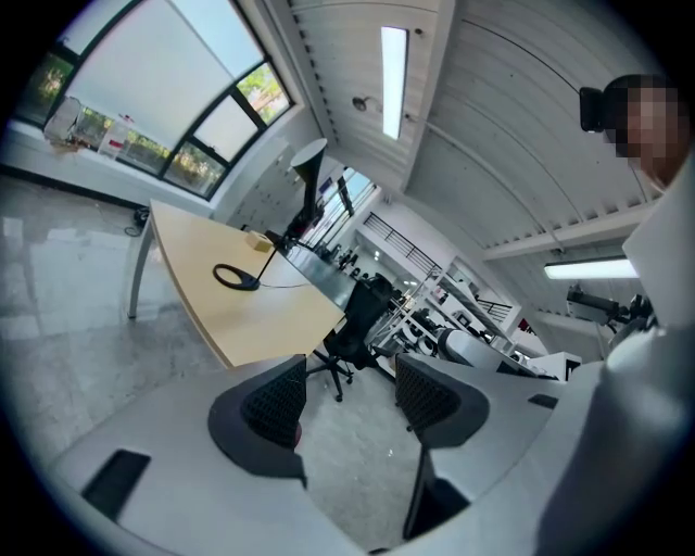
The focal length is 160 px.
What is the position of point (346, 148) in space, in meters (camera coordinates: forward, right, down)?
(2.952, -0.047, -2.717)

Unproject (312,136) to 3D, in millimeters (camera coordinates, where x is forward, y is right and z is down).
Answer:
(2521, -704, -2674)

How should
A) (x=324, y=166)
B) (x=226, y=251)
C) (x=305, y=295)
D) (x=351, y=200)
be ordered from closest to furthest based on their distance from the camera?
(x=226, y=251) → (x=305, y=295) → (x=324, y=166) → (x=351, y=200)

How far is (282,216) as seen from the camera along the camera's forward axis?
3.655 meters

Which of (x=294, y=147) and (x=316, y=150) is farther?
(x=294, y=147)

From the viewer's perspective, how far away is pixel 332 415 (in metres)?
1.187

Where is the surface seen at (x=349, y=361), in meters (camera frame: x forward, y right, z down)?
(1.321, 0.000, 0.736)

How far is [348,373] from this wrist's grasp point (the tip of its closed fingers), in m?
1.747

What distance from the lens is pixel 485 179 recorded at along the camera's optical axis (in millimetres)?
1440

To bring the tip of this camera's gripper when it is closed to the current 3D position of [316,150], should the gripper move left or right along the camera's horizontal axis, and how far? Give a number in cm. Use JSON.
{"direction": "left", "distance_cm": 11.7}

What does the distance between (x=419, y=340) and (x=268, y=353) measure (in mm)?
2568

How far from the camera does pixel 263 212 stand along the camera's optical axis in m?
2.478

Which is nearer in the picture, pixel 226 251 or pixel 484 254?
pixel 226 251

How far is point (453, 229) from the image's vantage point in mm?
2691

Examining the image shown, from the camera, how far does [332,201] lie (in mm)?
5186

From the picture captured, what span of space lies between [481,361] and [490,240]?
10.434ft

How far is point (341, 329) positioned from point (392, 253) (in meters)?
4.221

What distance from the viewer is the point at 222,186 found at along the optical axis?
2.084 metres

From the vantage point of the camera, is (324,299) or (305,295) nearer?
(305,295)

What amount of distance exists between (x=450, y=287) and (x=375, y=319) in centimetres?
193.8

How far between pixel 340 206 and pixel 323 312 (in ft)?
16.427

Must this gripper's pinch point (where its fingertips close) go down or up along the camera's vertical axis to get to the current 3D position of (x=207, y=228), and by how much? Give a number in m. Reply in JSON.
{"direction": "up", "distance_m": 0.323}

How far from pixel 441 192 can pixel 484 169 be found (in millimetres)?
949

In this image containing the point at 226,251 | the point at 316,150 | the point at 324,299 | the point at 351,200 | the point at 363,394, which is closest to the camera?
the point at 316,150

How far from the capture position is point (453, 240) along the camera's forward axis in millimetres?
2718

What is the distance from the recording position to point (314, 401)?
1216mm

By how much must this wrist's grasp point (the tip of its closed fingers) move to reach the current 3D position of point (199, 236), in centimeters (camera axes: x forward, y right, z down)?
(50.6, -73.2, -24.7)
